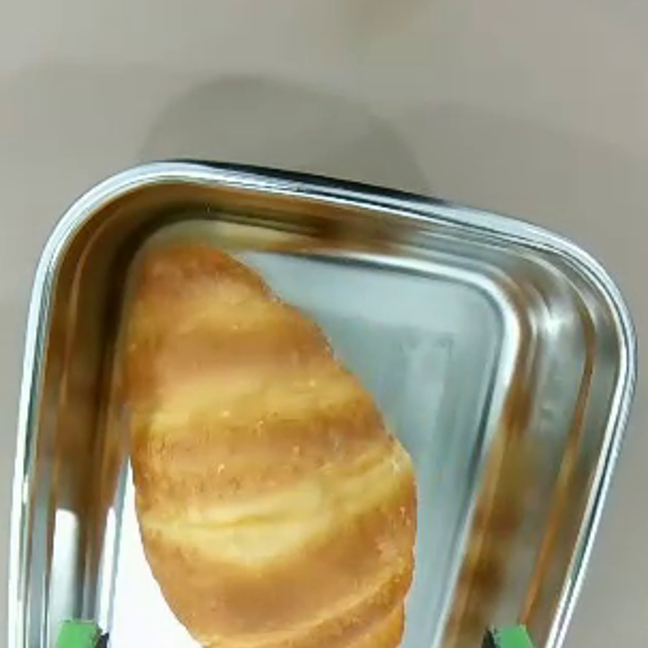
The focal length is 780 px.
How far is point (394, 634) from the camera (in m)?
0.198
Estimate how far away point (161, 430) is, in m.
0.175
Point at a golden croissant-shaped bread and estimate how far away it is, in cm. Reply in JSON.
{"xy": [276, 484], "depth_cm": 17.0}
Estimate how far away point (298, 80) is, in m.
0.190
